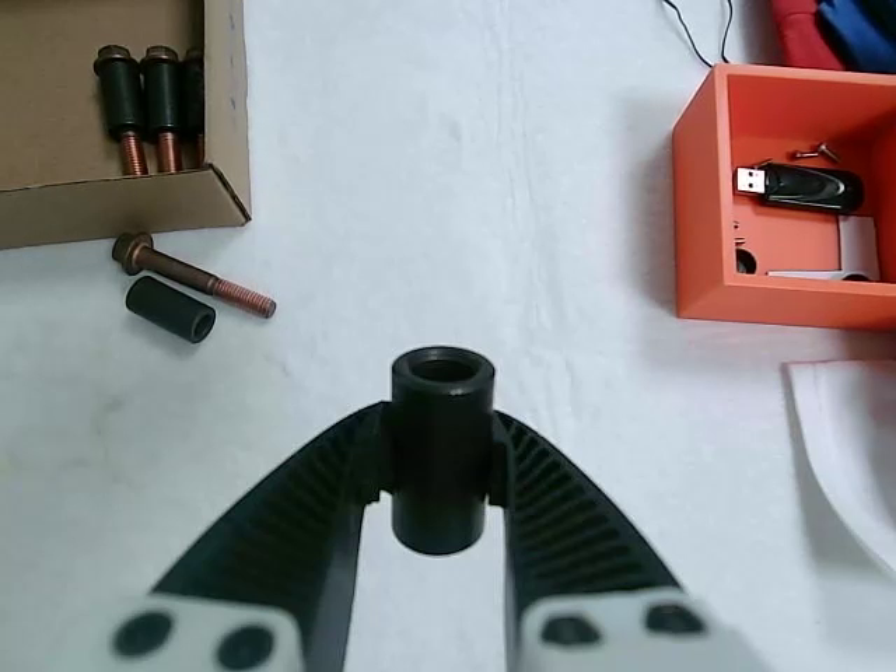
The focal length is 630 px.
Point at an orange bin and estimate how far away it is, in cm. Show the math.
Pixel: (696, 212)
Edges: (783, 67), (783, 325)
Size in pixels = 325 - 67 = 258 px
Real size ≈ 11.3 cm
Depth = focal length · real size / size in pixels = 630 · 11.3 / 258 = 27.6 cm
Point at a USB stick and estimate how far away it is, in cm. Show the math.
Pixel: (798, 185)
Edges: (795, 208), (802, 166)
Size in pixels = √((802 - 795)² + (208 - 166)²) = 43 px
Real size ≈ 2.0 cm
Depth = focal length · real size / size in pixels = 630 · 2.0 / 43 = 29.3 cm
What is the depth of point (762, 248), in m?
0.304
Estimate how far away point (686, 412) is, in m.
0.286
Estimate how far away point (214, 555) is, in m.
0.092
